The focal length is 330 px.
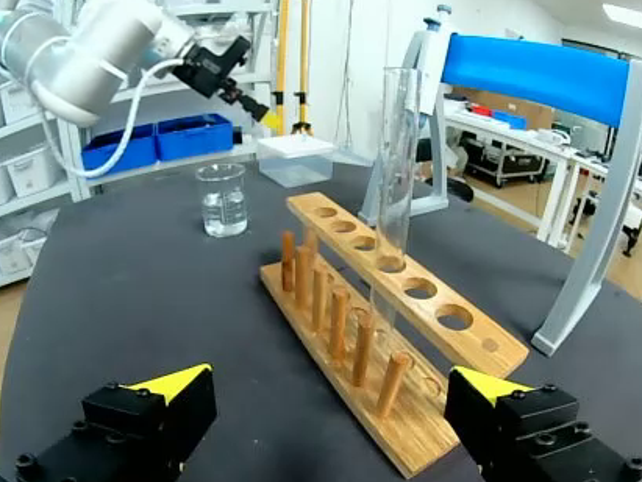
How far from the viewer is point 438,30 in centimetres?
30.2

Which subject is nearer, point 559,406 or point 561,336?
point 559,406

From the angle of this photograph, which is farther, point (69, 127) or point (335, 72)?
point (335, 72)

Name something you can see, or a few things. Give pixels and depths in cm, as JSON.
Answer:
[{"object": "rack", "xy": [389, 343], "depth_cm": 23.6}]

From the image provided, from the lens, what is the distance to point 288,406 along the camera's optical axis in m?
0.210

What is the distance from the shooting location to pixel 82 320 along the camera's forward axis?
270mm

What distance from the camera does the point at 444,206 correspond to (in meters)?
0.512

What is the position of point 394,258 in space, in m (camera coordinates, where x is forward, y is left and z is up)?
(0.211, -0.048, -0.011)

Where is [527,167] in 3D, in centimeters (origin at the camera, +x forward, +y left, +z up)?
(304.5, -224.6, 83.1)

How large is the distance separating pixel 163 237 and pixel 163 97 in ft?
6.484

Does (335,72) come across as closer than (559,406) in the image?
No

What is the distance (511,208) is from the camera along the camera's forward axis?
2.075 metres

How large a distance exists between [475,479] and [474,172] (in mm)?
3550

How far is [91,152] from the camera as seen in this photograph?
1.331 meters

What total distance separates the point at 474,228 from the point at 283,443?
1.300 feet

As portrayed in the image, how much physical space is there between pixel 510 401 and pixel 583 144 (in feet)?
19.803

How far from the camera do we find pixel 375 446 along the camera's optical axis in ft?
0.592

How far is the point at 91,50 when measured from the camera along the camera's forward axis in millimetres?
245
